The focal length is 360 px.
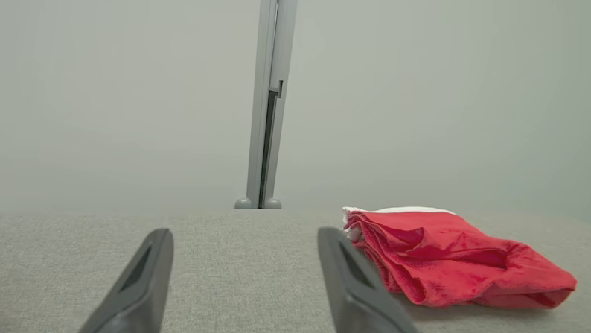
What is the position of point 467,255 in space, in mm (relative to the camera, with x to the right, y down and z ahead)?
(150, 78, 330)

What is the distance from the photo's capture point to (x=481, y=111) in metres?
0.911

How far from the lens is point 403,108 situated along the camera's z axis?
0.860m

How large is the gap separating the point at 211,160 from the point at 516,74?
0.717 metres

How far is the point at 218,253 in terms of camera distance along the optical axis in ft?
1.183

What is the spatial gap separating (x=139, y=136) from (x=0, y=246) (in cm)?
42.0

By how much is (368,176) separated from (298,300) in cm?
62.2

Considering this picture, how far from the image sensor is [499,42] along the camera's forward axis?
0.866 meters

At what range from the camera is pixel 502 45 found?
0.870 meters

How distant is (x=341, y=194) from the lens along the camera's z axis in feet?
2.939

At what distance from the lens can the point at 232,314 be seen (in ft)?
0.907

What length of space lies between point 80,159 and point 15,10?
0.277 metres

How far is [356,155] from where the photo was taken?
87.1 cm

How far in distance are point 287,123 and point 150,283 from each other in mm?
738

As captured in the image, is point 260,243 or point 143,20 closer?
point 260,243

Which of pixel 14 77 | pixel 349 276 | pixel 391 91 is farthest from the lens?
pixel 391 91

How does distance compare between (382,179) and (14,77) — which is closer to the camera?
(14,77)

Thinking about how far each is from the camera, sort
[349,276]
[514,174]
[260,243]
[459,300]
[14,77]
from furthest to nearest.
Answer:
[514,174]
[14,77]
[260,243]
[459,300]
[349,276]

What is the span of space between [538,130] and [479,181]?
0.590 ft

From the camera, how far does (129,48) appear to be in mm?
671

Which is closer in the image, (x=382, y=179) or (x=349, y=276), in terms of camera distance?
(x=349, y=276)

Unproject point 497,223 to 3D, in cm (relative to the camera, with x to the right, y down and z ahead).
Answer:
(28.9, 8.4, 54.8)

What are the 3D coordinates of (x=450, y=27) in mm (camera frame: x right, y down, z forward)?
(318, -285, 827)
